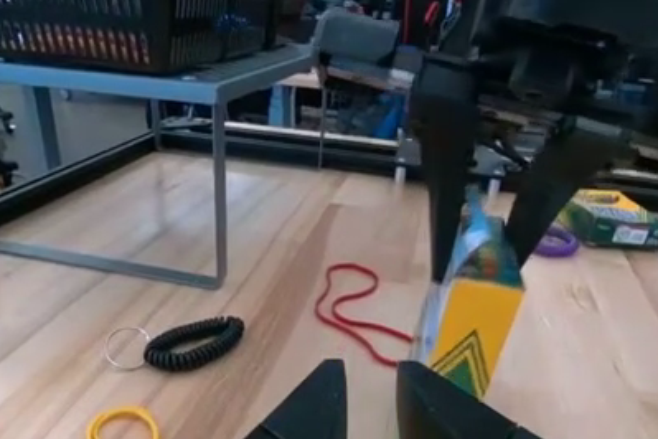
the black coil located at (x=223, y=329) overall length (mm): 58
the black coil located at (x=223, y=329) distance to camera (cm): 32.4
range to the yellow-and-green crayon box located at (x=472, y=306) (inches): 7.3
